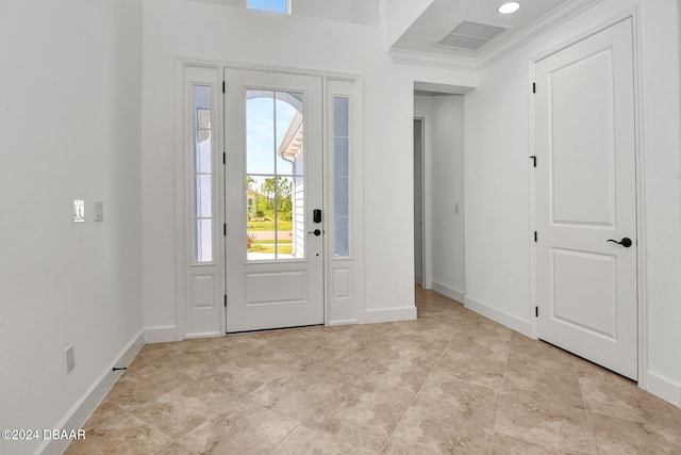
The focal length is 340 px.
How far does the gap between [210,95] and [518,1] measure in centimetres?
262

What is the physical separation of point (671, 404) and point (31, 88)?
3648 mm

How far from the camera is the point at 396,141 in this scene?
3.52m

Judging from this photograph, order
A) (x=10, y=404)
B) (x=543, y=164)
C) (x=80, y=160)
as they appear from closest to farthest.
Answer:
(x=10, y=404) → (x=80, y=160) → (x=543, y=164)

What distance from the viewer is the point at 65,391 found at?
1.68 meters

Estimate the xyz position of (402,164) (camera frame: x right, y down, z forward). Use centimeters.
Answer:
(64, -65, 355)

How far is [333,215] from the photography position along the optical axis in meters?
3.38

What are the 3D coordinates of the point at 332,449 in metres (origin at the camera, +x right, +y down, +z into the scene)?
(-0.04, 1.05, 1.63)

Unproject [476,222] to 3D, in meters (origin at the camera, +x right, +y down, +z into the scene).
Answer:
(1.51, -0.06, 3.81)

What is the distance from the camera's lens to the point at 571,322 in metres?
2.71

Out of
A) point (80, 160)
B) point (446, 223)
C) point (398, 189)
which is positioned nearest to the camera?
point (80, 160)

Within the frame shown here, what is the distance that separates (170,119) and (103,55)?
31.6 inches

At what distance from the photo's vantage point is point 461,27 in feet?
9.82

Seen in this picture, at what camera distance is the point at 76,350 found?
5.89 ft

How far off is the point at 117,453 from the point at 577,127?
3528 mm

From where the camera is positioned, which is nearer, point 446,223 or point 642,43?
point 642,43

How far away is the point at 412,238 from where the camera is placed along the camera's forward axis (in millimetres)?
3598

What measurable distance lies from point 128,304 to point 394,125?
2.86m

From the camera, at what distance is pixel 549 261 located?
114 inches

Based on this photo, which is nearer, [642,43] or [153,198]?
[642,43]

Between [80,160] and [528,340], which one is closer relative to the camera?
[80,160]

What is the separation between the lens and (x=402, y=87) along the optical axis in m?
3.52

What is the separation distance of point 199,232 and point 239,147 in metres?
0.85
